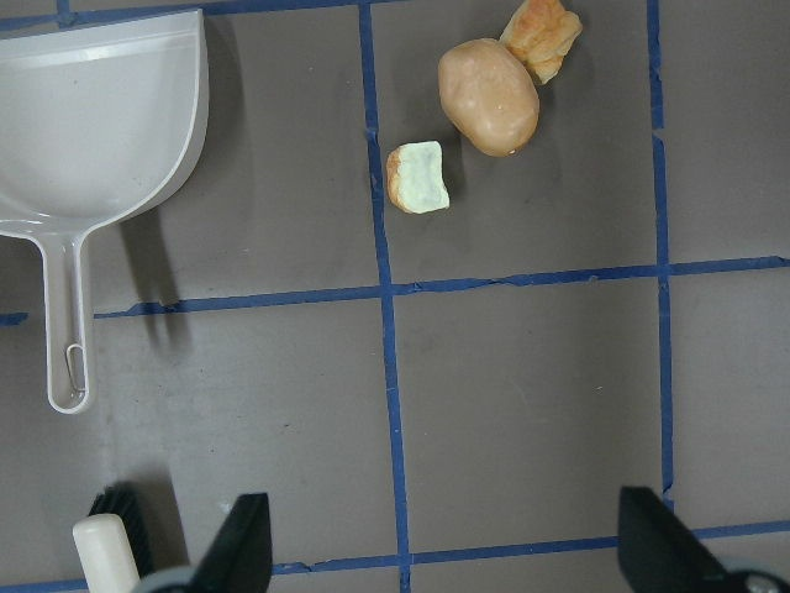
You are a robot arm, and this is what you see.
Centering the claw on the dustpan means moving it 24.9 centimetres to the left and 17.8 centimetres up.
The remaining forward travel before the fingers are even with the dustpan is 32.3 centimetres.
